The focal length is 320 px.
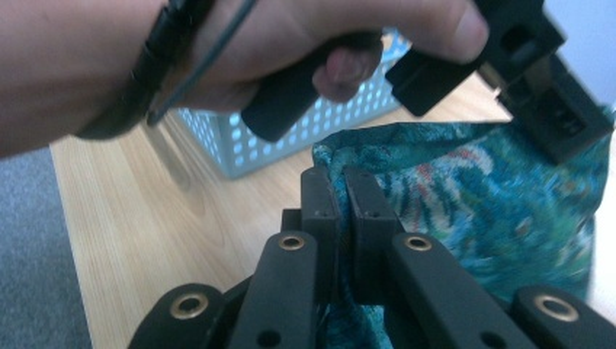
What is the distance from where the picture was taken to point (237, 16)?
0.102 meters

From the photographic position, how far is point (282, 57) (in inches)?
4.60

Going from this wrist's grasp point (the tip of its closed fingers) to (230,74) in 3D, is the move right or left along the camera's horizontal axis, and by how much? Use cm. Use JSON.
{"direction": "left", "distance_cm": 3.9}

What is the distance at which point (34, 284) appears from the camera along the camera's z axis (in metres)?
0.874

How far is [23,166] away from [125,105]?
150.6cm

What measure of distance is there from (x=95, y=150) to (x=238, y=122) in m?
0.189

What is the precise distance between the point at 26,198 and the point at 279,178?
123.8cm

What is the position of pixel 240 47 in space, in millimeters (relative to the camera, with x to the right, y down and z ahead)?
(-24, -45, 112)

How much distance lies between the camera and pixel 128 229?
26.7 cm

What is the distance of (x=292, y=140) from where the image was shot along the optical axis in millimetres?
324

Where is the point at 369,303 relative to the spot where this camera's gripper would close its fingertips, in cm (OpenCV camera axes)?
(0.7, 2.6, -3.2)

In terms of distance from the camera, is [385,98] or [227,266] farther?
[385,98]

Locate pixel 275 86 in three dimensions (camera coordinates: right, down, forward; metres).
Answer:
(-0.014, -0.039, 0.140)

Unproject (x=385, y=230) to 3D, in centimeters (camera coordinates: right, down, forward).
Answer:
(1.9, 1.3, 7.5)

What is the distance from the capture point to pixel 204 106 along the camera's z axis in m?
0.139

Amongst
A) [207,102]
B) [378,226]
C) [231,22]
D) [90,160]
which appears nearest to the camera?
[378,226]

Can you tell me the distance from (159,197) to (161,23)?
223 millimetres

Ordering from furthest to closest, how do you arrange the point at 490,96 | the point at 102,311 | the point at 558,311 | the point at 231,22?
the point at 490,96 → the point at 102,311 → the point at 231,22 → the point at 558,311

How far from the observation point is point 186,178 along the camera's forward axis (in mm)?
312

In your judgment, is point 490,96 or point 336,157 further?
point 490,96

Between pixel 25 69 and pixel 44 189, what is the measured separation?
134.8 centimetres

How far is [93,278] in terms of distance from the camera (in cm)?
23.3

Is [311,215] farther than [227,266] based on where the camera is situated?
No

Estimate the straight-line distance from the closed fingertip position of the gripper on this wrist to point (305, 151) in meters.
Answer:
0.235

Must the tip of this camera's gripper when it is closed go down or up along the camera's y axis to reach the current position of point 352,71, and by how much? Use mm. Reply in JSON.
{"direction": "up", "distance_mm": 46}

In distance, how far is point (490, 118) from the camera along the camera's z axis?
0.404 m

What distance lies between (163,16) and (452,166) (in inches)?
4.42
